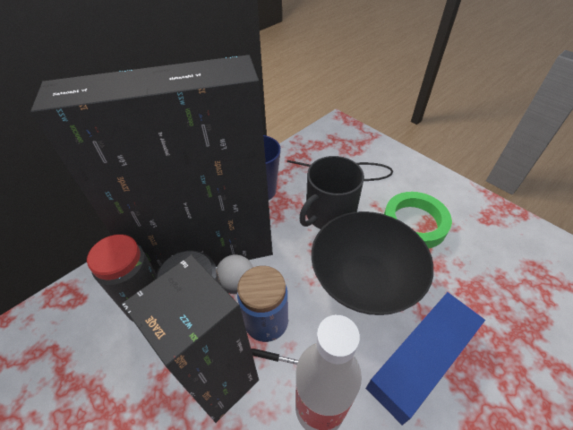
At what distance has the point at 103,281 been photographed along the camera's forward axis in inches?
16.22

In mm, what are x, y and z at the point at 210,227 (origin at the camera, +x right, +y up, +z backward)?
(-104, -17, -485)

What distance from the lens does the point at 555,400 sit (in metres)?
0.431

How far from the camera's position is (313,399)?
30.5cm

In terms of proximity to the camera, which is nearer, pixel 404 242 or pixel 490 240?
pixel 404 242

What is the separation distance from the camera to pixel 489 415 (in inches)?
16.64

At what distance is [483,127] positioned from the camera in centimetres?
207.6

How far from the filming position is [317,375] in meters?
0.291

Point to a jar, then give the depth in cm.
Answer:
(263, 303), 40.6 cm

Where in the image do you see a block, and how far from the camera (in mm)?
(424,357), 427 mm

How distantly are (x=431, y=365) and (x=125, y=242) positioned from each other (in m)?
0.395

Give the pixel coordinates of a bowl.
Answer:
(372, 262)

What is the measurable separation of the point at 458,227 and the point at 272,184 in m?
0.328

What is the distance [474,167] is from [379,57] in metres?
1.247

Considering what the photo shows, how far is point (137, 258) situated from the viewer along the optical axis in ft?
1.380

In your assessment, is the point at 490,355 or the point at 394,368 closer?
the point at 394,368

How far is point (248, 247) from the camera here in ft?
1.777

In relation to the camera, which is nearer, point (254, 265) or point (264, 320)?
point (264, 320)

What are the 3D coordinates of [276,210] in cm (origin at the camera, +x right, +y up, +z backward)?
(-1.8, 0.7, -63.5)

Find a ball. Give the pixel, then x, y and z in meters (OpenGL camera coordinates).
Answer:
[232,271], at (-0.075, -0.079, -0.492)

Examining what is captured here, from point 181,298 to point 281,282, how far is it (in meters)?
0.155
